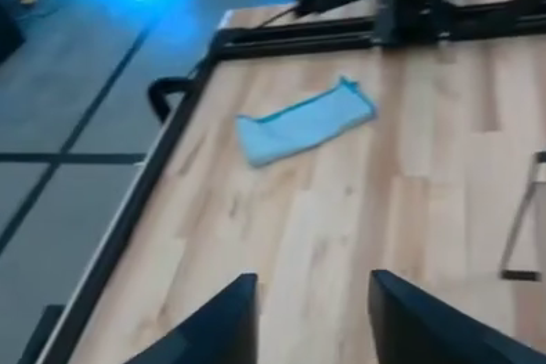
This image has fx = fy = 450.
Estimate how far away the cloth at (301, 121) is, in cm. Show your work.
Actual size ≈ 20.6 cm
Edge pixels: (240, 144), (367, 97)
Apparent size = √((367 - 240)² + (144 - 97)²) = 135 px
Depth = focal length × actual size / apparent size = 450 × 20.6 / 135 = 68.7 cm
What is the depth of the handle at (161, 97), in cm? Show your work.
Actual size ≈ 7.8 cm
Edge pixels: (152, 109), (178, 77)
Apparent size = √((178 - 152)² + (109 - 77)²) = 41 px
Depth = focal length × actual size / apparent size = 450 × 7.8 / 41 = 85.6 cm
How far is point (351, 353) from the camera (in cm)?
46.7
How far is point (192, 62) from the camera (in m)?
2.434
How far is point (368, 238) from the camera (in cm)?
54.9
